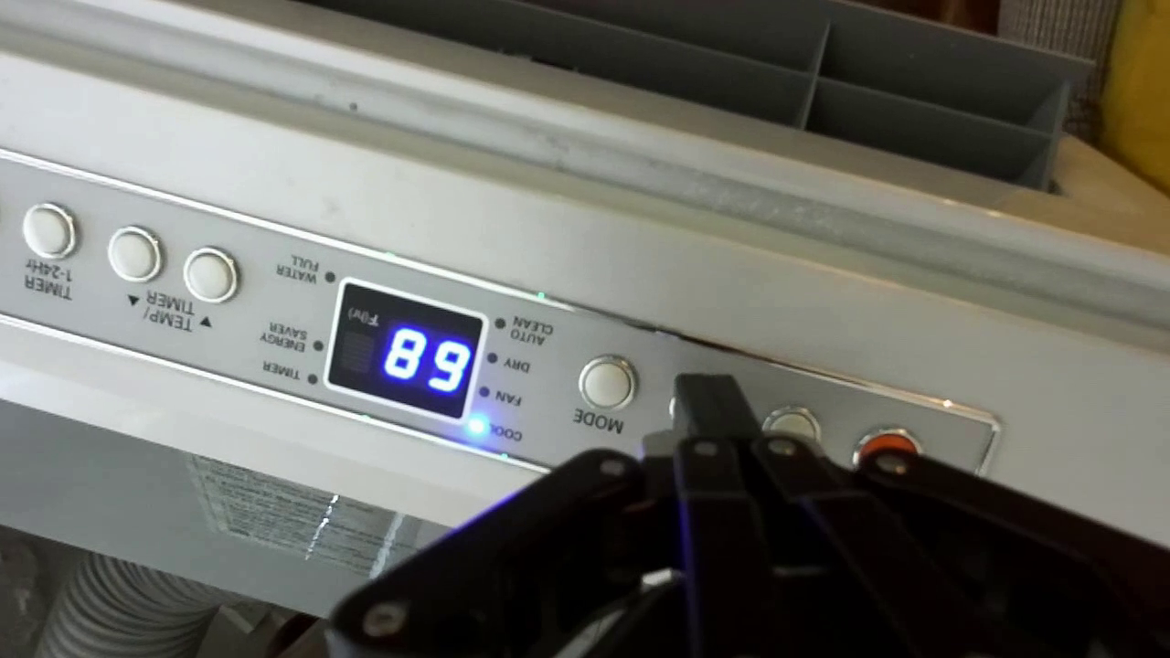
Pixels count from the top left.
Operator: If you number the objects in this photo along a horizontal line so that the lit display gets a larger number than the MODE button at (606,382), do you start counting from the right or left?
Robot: right
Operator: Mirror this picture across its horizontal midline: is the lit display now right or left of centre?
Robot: left
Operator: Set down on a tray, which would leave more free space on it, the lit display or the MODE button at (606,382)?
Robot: the MODE button
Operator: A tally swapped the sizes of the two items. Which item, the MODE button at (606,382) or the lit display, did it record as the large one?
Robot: the MODE button
